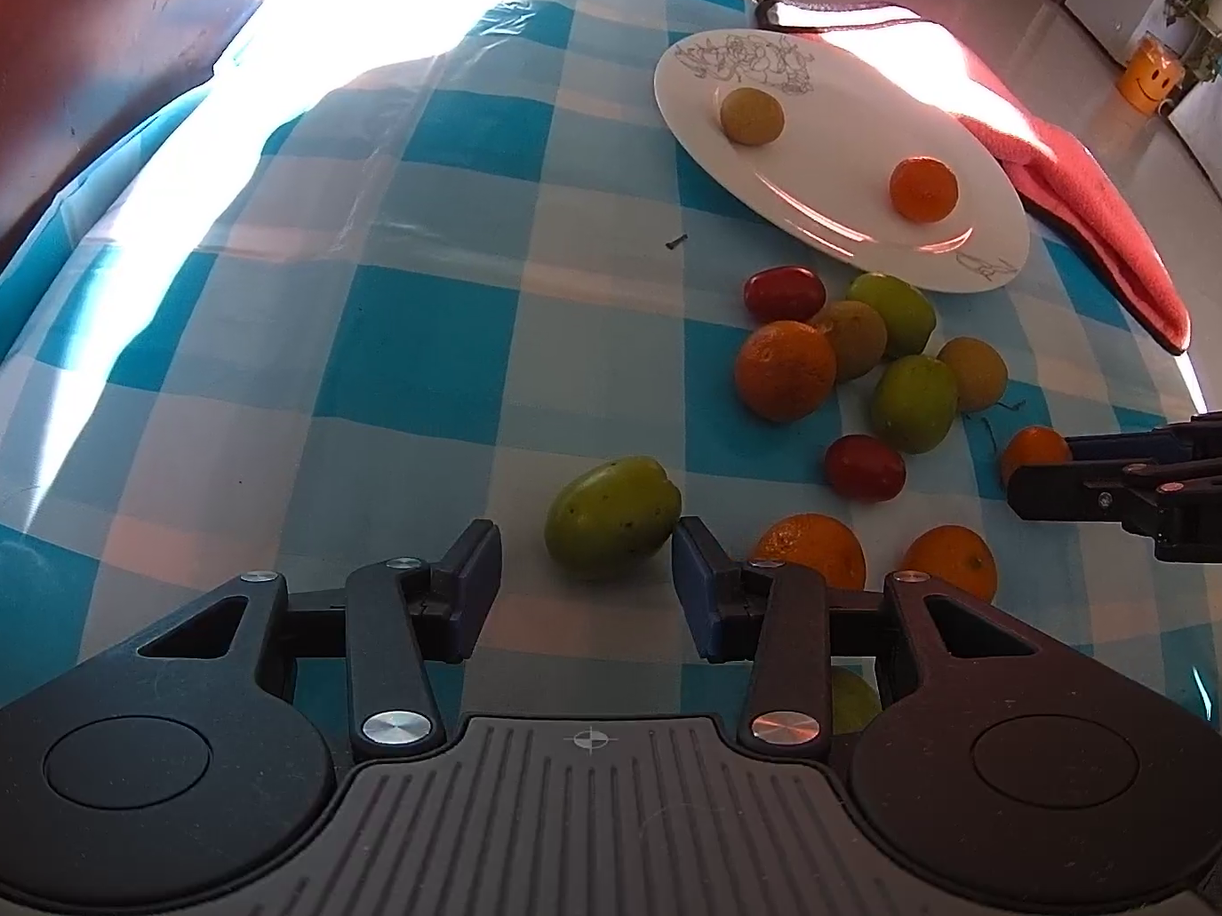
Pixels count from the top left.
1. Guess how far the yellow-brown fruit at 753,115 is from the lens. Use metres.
0.275
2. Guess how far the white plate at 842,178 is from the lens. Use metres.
0.293
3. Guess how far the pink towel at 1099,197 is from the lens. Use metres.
0.302
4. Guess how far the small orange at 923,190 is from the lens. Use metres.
0.269
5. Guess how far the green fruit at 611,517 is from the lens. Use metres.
0.153
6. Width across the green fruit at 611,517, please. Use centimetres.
3.6
